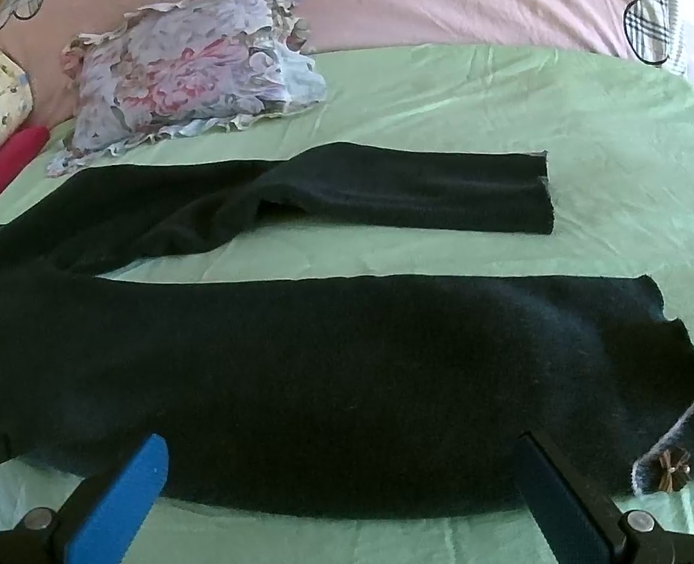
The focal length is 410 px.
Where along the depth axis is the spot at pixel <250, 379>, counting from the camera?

0.173 m.

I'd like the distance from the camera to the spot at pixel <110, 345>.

0.209 m.

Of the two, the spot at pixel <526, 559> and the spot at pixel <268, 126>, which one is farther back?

The spot at pixel <268, 126>.

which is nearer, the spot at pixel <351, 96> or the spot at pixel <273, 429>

The spot at pixel <273, 429>.

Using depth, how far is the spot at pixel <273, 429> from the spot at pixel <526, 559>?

0.105 m.

